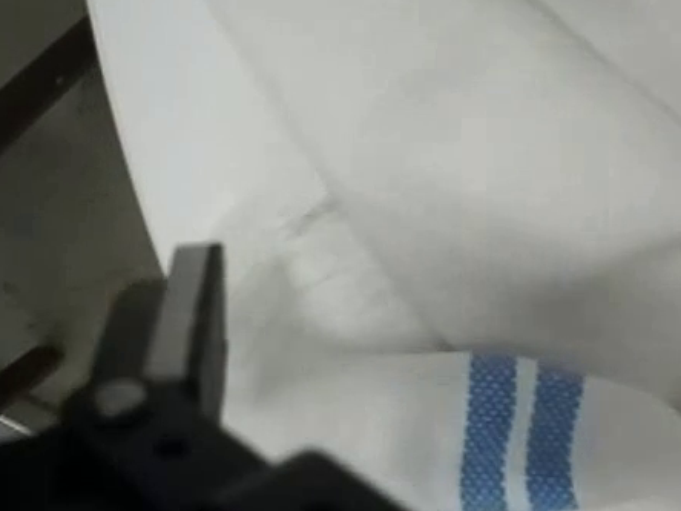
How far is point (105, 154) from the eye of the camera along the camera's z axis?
1.289 metres

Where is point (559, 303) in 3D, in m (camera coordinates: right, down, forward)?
(0.051, 0.011, 0.266)

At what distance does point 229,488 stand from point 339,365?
0.163 m

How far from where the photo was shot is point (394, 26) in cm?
23.9

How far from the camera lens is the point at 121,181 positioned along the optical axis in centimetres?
129.9

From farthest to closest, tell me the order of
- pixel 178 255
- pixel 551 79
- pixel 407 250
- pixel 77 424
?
pixel 407 250 > pixel 551 79 > pixel 178 255 > pixel 77 424

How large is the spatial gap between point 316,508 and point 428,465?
15.4 cm

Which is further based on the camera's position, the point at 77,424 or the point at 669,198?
the point at 669,198

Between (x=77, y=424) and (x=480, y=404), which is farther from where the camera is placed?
(x=480, y=404)

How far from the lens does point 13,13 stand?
1250mm

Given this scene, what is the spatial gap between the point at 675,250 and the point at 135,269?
45.13 inches

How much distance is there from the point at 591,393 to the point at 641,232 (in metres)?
0.037

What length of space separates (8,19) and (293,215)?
1.070 m

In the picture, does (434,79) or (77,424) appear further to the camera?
(434,79)

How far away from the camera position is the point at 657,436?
23.2 cm

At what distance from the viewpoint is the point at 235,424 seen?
10.00 inches

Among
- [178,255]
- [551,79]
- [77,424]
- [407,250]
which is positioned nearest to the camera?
[77,424]

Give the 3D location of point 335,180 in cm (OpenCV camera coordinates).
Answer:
(-0.1, -1.8, 26.9)

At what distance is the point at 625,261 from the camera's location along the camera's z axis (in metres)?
0.255

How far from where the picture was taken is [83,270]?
1384 millimetres

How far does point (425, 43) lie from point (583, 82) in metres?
0.035

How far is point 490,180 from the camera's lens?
0.825 feet

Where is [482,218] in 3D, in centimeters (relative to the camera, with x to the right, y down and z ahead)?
(3.2, -0.9, 25.8)
